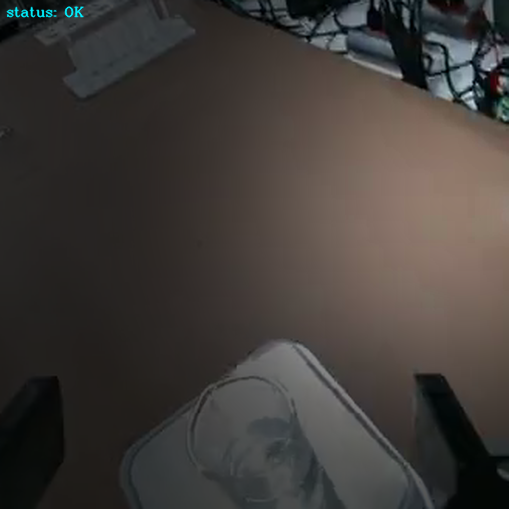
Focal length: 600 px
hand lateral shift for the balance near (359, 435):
Right by 5.8 centimeters
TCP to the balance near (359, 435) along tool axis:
18.6 centimeters
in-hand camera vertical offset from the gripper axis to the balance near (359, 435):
Down by 12.7 centimeters
